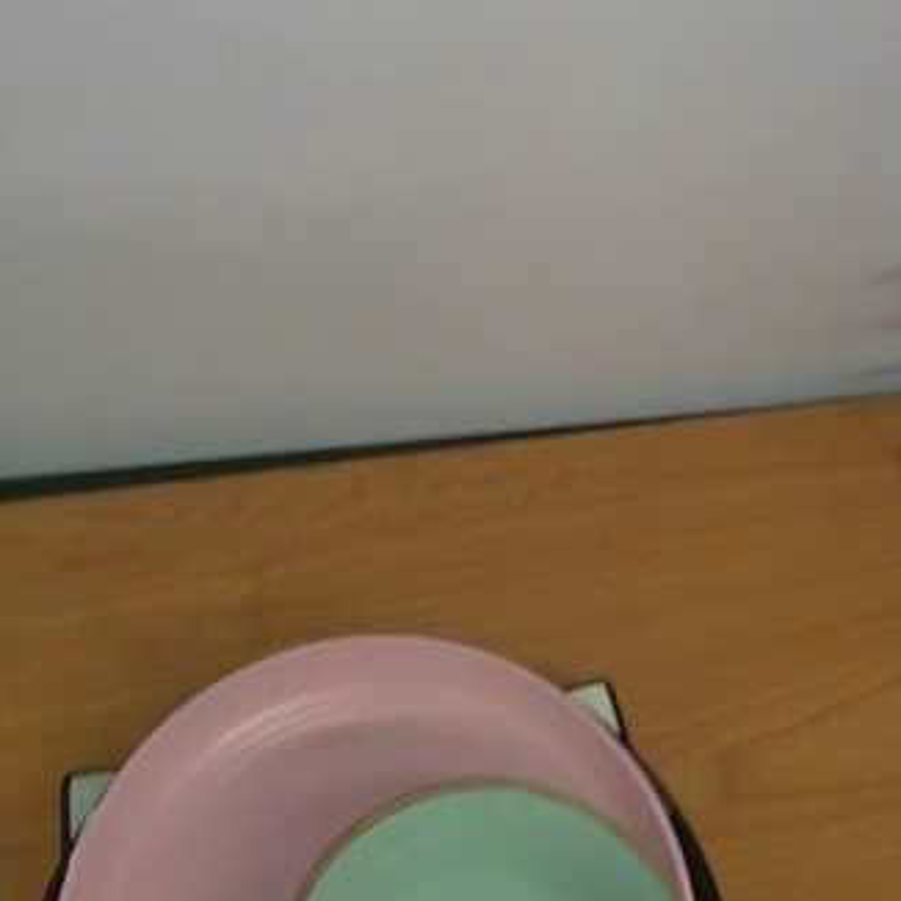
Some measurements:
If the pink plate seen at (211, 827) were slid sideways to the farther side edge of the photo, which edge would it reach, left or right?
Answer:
right
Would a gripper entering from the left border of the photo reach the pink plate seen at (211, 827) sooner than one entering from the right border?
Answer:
yes
